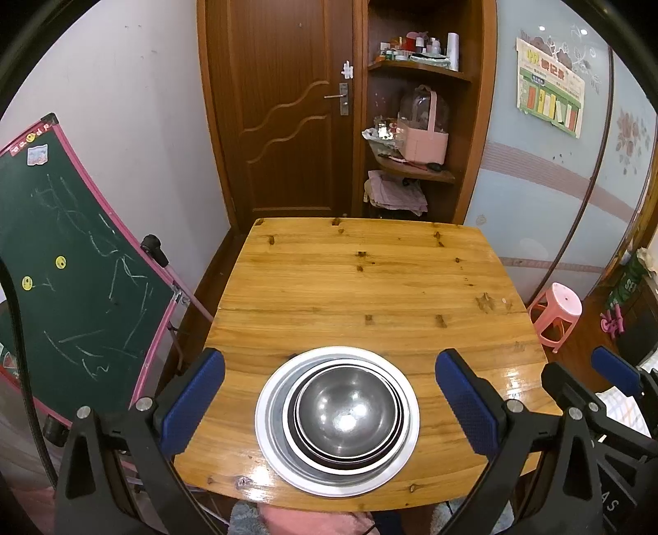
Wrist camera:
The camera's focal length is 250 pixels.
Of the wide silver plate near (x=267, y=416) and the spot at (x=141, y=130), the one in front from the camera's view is the wide silver plate near (x=267, y=416).
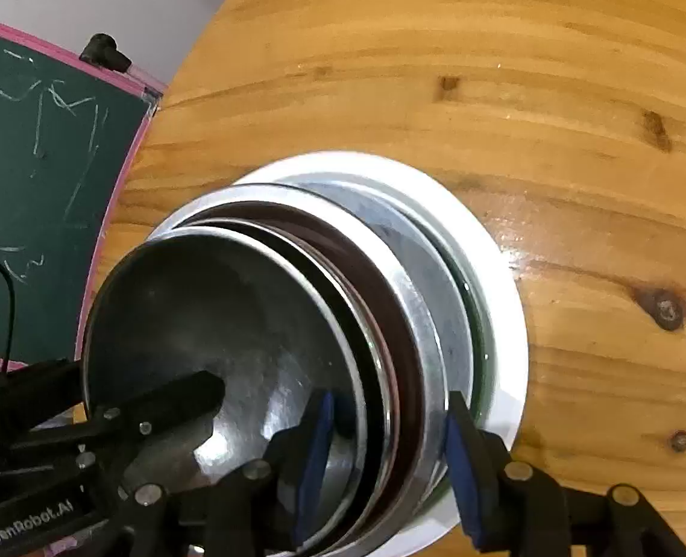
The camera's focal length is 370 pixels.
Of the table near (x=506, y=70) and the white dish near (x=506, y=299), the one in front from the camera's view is the white dish.
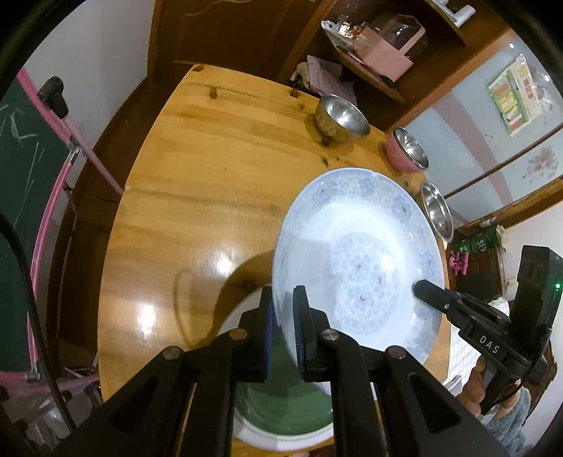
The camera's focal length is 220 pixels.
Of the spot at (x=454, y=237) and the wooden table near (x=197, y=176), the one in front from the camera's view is the wooden table near (x=197, y=176).
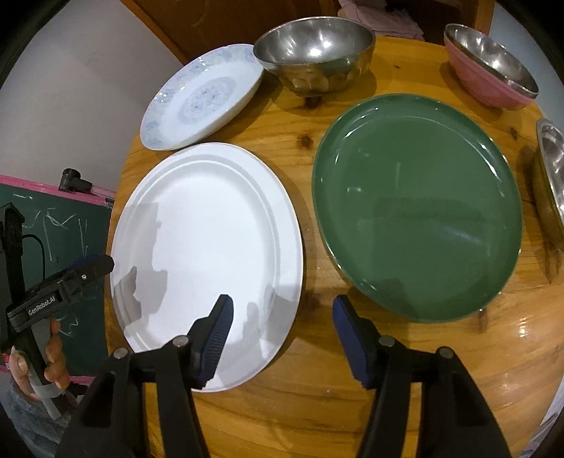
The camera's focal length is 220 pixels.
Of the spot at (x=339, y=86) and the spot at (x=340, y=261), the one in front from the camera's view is the spot at (x=340, y=261).
